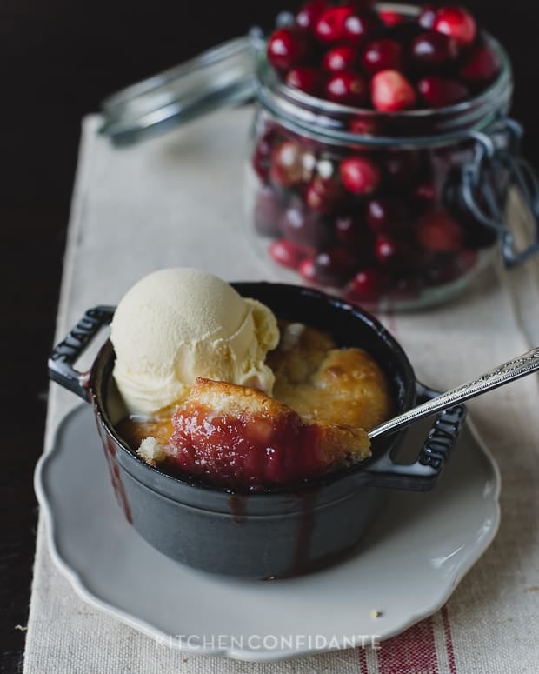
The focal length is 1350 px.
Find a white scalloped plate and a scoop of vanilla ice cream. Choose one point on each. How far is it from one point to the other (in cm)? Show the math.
White scalloped plate: at (261, 607), depth ≈ 42.1 cm
Scoop of vanilla ice cream: at (187, 337), depth ≈ 43.7 cm
Difference across the image ≈ 8.7 cm
Depth difference = 43.7 - 42.1 = 1.6 cm
Straight-line distance = √(difference across the image² + depth difference²) = √(8.7² + 1.6²) = 8.8 cm
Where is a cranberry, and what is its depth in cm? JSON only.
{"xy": [434, 50], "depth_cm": 51.6}
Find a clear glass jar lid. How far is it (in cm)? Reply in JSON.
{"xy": [183, 92], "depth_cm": 64.4}
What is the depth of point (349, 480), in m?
0.41
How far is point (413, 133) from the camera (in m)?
0.52
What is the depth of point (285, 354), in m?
0.46
